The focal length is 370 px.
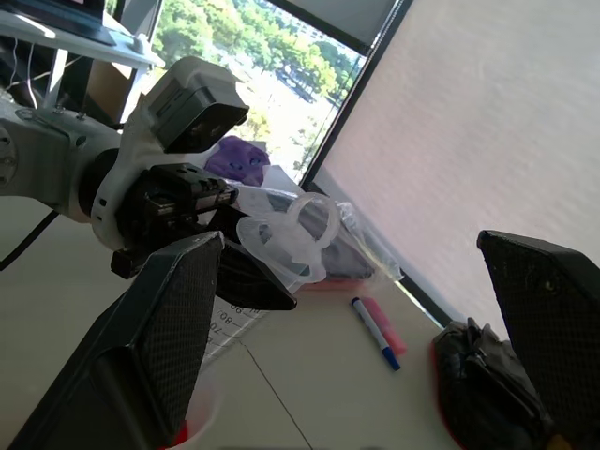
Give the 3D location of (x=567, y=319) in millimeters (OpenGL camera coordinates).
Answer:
(51, -18, -69)

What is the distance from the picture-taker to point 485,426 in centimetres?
43.4

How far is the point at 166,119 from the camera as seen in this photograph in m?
0.19

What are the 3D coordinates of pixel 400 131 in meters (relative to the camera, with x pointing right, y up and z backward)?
(0.238, 0.214, -0.854)

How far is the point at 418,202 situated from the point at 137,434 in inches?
32.94

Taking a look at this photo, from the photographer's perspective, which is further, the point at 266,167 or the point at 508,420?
the point at 266,167

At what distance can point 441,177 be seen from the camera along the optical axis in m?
0.79

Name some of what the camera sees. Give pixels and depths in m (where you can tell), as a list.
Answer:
- pacifier [297,233]
- marker pen [375,333]: 0.543 m

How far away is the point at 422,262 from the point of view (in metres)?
0.85

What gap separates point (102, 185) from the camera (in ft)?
0.67

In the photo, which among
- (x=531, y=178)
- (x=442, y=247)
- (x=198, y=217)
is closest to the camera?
(x=198, y=217)

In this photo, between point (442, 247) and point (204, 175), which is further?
point (442, 247)

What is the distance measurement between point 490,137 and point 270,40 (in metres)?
0.97

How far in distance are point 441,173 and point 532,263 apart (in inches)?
30.11

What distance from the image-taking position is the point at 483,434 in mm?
432

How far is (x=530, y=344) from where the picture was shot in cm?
8.0

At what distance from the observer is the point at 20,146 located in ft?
0.68

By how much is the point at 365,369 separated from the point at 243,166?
0.43 metres
